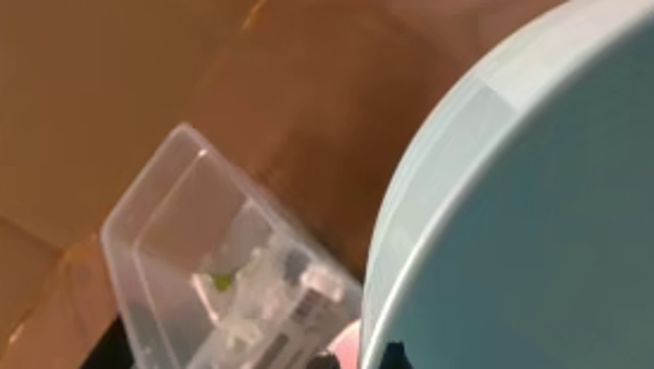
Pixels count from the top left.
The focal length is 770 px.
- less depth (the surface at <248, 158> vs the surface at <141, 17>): the surface at <248, 158>
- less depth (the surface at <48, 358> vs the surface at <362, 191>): the surface at <362, 191>
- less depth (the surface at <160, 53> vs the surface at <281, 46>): the surface at <281, 46>
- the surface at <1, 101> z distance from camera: 102.6cm
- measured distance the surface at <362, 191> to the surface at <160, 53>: 57.0cm
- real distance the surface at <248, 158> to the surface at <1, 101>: 41.5cm
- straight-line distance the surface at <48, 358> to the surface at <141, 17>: 45.9cm
